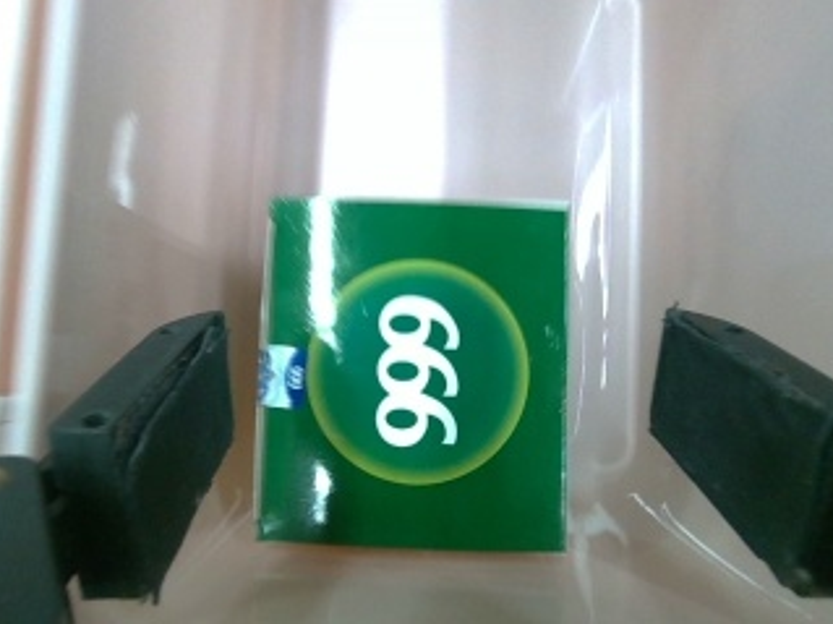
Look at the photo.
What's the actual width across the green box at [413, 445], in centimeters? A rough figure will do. 8 centimeters
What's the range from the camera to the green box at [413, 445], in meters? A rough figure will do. 0.14 meters
